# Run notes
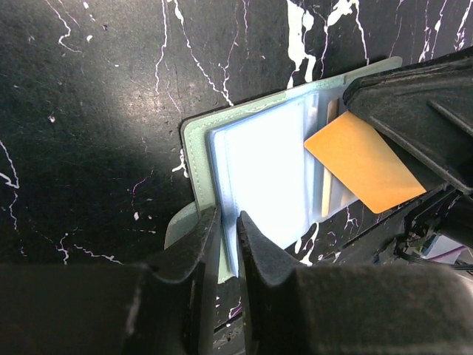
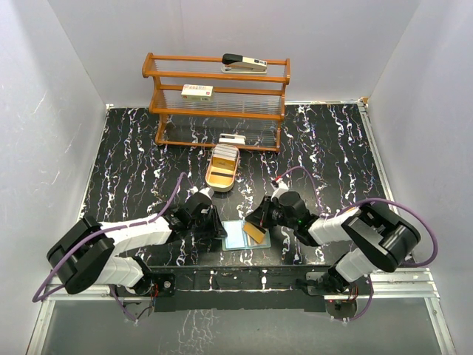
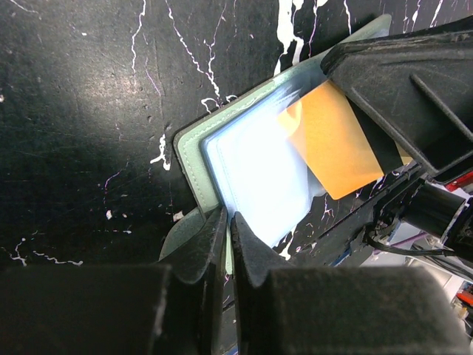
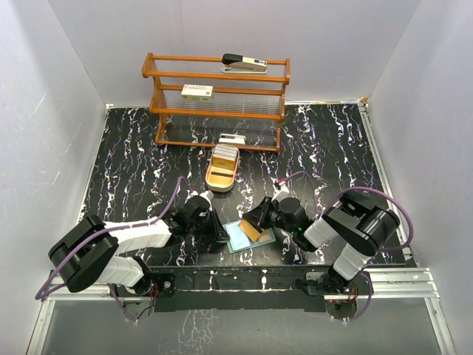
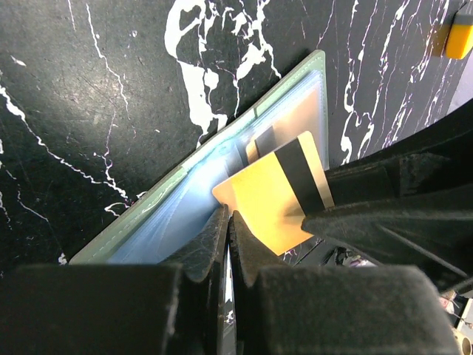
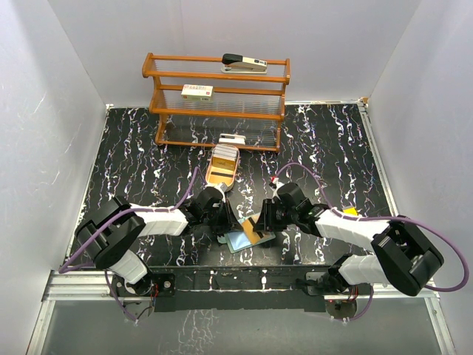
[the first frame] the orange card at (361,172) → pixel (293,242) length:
7 centimetres
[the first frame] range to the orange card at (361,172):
18 centimetres
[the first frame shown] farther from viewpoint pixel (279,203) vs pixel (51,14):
pixel (279,203)
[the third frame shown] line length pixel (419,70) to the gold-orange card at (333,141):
5 centimetres
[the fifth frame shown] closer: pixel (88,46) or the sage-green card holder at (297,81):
pixel (88,46)
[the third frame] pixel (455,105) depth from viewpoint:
13 centimetres
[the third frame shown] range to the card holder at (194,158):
12 centimetres
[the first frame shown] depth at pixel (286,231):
19 centimetres
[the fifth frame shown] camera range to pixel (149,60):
10 centimetres
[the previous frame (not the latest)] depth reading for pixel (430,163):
15 centimetres
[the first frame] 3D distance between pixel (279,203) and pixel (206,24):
11 centimetres
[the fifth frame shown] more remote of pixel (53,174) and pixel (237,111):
pixel (237,111)
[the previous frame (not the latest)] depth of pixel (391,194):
17 centimetres
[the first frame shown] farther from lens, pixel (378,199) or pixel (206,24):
pixel (378,199)
